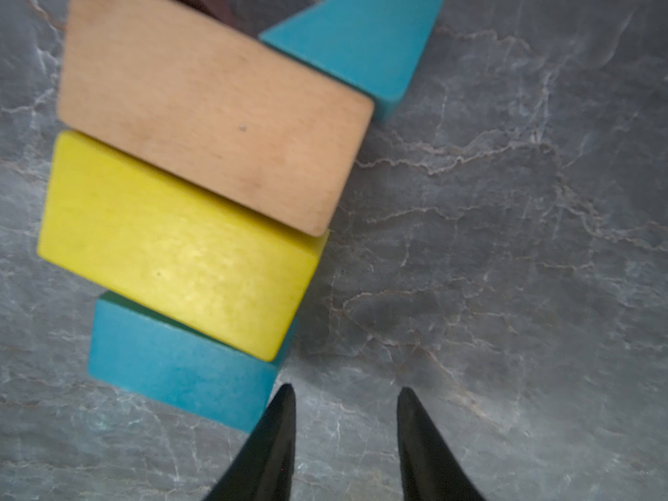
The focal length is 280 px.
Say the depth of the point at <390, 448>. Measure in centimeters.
It's about 11.5 centimeters away.

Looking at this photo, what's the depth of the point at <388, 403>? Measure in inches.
The camera is 4.3 inches from the point at <388, 403>.

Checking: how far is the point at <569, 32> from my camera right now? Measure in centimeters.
Maybe 7.4 centimeters.

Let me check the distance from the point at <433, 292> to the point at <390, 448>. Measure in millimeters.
I get 65 millimeters.

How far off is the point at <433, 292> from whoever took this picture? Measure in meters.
Looks like 0.096 meters.

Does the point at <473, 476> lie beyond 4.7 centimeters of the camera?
yes

